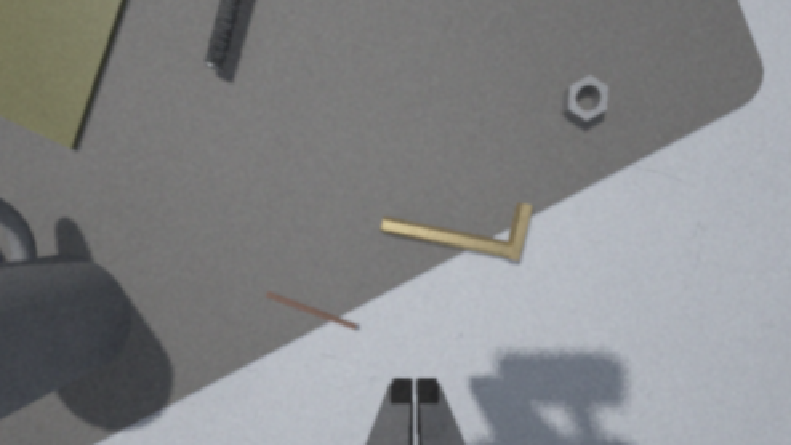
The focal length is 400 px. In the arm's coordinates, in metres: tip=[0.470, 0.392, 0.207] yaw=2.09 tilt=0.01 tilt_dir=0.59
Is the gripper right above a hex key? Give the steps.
Hex key: at (466, 239)
Where the gripper would land: (412, 297)
Gap right in the picture ~ 0.030 m
Gap up in the picture ~ 0.034 m
Picture right, in the arm's axes = (cos(yaw), sin(yaw)) = (cos(2.09), sin(2.09)) = (-0.496, 0.868)
Picture up, in the arm's axes = (-sin(yaw), cos(yaw)) = (-0.868, -0.496)
Move = gap right * picture right + gap up * picture up = 0.030 * (-0.496, 0.868) + 0.034 * (-0.868, -0.496) = (-0.044, 0.009) m
New position = tip + move = (0.470, 0.392) + (-0.044, 0.009) = (0.426, 0.401) m
Distance to move = sqrt((-0.044)**2 + 0.009**2) = 0.045 m
Lined up (within 0.02 m)? 0.045 >= 0.02, so no
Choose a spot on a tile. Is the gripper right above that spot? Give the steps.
Tile: at (10, 2)
Where the gripper would land: (412, 297)
Gap right in the picture ~ -0.204 m
Gap up in the picture ~ 0.159 m
Picture right, in the arm's axes = (cos(yaw), sin(yaw)) = (cos(2.09), sin(2.09)) = (-0.496, 0.868)
Picture up, in the arm's axes = (-sin(yaw), cos(yaw)) = (-0.868, -0.496)
Move = gap right * picture right + gap up * picture up = -0.204 * (-0.496, 0.868) + 0.159 * (-0.868, -0.496) = (-0.037, -0.256) m
New position = tip + move = (0.470, 0.392) + (-0.037, -0.256) = (0.433, 0.136) m
Distance to move = sqrt((-0.037)**2 + (-0.256)**2) = 0.259 m
Lined up (within 0.02 m)? 0.259 >= 0.02, so no
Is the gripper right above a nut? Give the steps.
Nut: at (594, 93)
Where the gripper would land: (412, 297)
Gap right in the picture ~ 0.097 m
Gap up in the picture ~ 0.108 m
Picture right, in the arm's axes = (cos(yaw), sin(yaw)) = (cos(2.09), sin(2.09)) = (-0.496, 0.868)
Picture up, in the arm's axes = (-sin(yaw), cos(yaw)) = (-0.868, -0.496)
Move = gap right * picture right + gap up * picture up = 0.097 * (-0.496, 0.868) + 0.108 * (-0.868, -0.496) = (-0.142, 0.031) m
New position = tip + move = (0.470, 0.392) + (-0.142, 0.031) = (0.328, 0.423) m
Distance to move = sqrt((-0.142)**2 + 0.031**2) = 0.145 m
Lined up (within 0.02 m)? 0.145 >= 0.02, so no
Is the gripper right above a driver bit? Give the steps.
Driver bit: at (311, 311)
Where the gripper would land: (412, 297)
Gap right in the picture ~ -0.058 m
Gap up in the picture ~ -0.006 m
Picture right, in the arm's axes = (cos(yaw), sin(yaw)) = (cos(2.09), sin(2.09)) = (-0.496, 0.868)
Picture up, in the arm's axes = (-sin(yaw), cos(yaw)) = (-0.868, -0.496)
Move = gap right * picture right + gap up * picture up = -0.058 * (-0.496, 0.868) + (-0.006) * (-0.868, -0.496) = (0.034, -0.047) m
New position = tip + move = (0.470, 0.392) + (0.034, -0.047) = (0.504, 0.345) m
Distance to move = sqrt(0.034**2 + (-0.047)**2) = 0.058 m
Lined up (within 0.02 m)? 0.058 >= 0.02, so no
